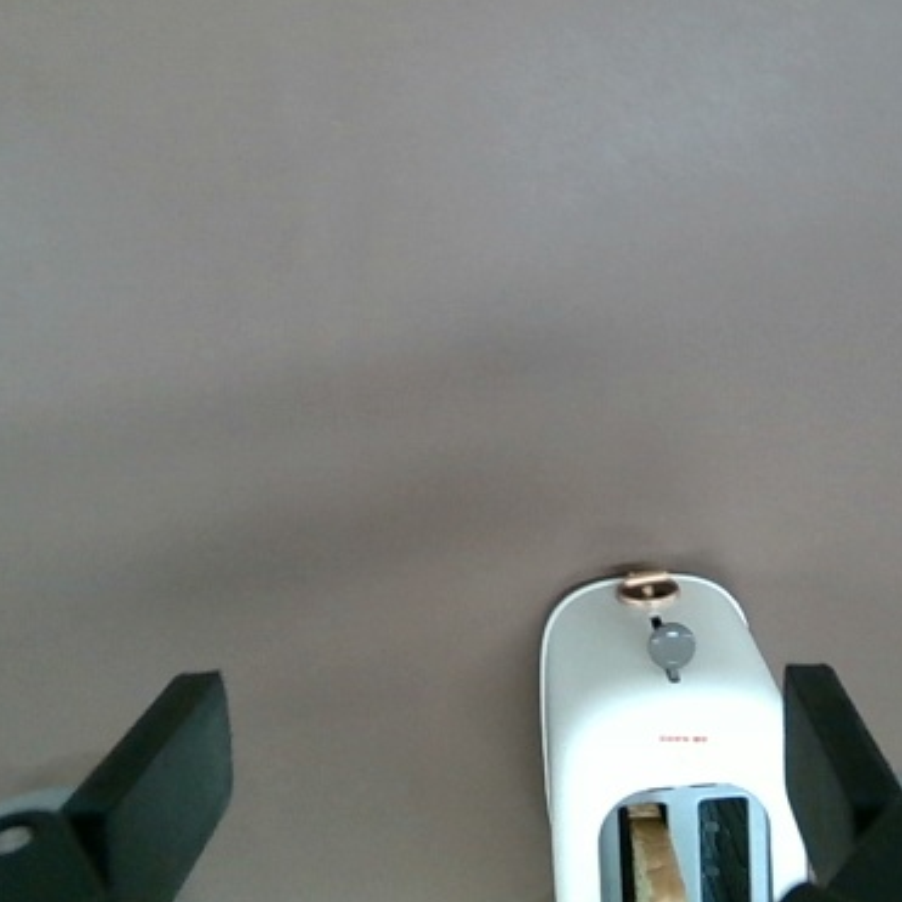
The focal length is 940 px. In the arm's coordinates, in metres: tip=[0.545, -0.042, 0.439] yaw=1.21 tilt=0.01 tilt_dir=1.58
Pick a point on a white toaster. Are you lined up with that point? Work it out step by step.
White toaster: pixel (662, 740)
Spot straight below the gripper: (542, 357)
Offset right in the image ~ 0.063 m
Offset up in the image ~ -0.183 m
Image right, in the arm's axes = (cos(yaw), sin(yaw)) = (cos(1.21), sin(1.21)) = (0.353, 0.936)
Image up, in the arm's axes = (-sin(yaw), cos(yaw)) = (-0.936, 0.353)
Move = offset right * image right + offset up * image up = 0.063 * (0.353, 0.936) + (-0.183) * (-0.936, 0.353) = (0.194, -0.006) m
New position = tip + move = (0.545, -0.042) + (0.194, -0.006) = (0.739, -0.048) m
Length of the move = sqrt(0.194**2 + (-0.006)**2) = 0.194 m
Lined up (within 0.02 m)? 0.194 >= 0.02, so no
